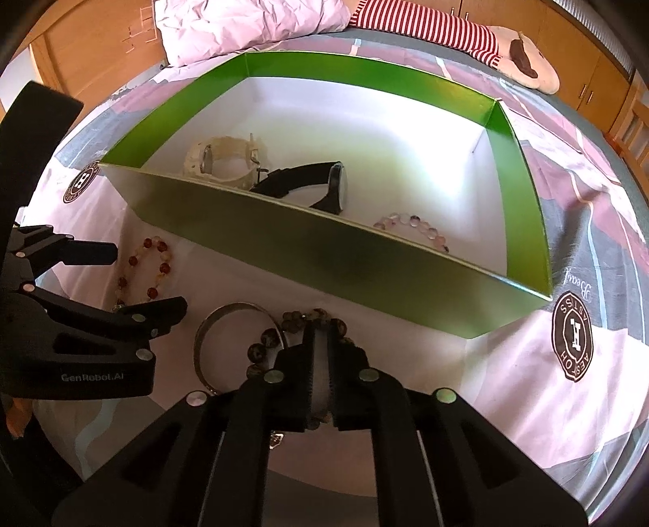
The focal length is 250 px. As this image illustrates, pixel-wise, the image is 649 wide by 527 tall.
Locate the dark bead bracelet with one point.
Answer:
(296, 318)

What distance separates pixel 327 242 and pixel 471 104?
8.42 inches

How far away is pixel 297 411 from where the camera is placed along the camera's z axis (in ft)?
0.216

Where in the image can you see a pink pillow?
[251, 24]

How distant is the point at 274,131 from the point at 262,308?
0.590 feet

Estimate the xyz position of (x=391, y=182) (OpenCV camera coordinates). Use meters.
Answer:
(0.058, -0.067, 0.191)

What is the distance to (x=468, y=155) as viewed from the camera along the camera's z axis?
0.212m

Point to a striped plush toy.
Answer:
(466, 37)

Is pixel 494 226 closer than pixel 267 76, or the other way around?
pixel 494 226

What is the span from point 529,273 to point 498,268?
36 mm

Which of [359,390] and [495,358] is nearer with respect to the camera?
[359,390]

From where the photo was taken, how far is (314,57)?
0.188 metres

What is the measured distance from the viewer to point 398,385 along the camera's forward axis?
7.1cm

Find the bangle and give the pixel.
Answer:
(236, 311)

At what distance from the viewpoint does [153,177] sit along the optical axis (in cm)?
10.2

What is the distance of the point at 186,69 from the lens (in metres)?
0.380

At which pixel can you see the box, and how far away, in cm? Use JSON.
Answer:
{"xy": [325, 251], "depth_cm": 10.6}

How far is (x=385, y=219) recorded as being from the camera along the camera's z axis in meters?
0.170

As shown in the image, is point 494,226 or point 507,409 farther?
point 494,226

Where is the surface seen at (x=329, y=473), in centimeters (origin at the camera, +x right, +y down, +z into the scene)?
(0.5, 11.3, 10.0)

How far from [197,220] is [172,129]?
0.400ft

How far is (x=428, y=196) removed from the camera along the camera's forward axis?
0.605ft
